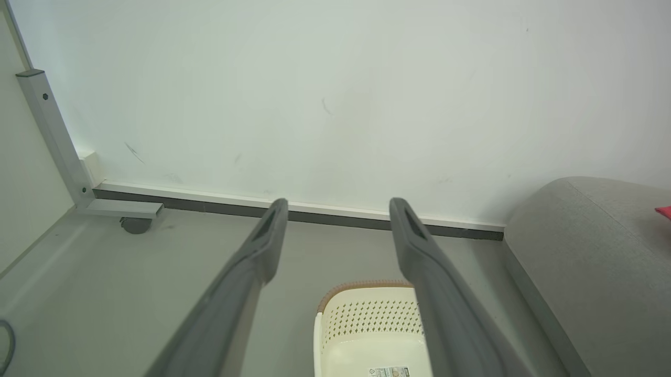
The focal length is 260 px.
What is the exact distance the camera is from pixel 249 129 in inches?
23.94

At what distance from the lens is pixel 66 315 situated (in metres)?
0.460

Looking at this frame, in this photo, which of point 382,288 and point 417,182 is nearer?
point 382,288

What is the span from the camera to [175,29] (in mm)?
491

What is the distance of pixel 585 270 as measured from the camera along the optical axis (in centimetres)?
47.2

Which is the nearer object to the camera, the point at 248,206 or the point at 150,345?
the point at 150,345

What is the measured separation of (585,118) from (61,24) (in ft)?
3.949

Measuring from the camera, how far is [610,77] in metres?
0.571

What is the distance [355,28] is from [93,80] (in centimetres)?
57.0

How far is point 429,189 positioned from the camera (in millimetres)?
730

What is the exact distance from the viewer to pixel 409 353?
1.671 ft

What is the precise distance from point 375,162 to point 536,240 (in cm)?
42.3

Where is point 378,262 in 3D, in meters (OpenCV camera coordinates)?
(0.121, 0.220, 0.695)

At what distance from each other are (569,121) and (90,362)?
1.143 metres

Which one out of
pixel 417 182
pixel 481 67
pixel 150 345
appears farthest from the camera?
pixel 417 182

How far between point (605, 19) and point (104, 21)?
3.370ft

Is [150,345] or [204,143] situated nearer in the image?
[150,345]

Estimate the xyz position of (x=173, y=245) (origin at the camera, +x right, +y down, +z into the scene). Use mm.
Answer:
(-394, 159, 628)

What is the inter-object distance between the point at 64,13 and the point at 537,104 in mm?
1039

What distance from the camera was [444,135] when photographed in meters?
0.639

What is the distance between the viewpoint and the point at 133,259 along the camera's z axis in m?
0.579

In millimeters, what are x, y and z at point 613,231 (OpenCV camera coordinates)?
(530, 95, 457)

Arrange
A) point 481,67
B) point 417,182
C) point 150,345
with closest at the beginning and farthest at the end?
point 150,345
point 481,67
point 417,182
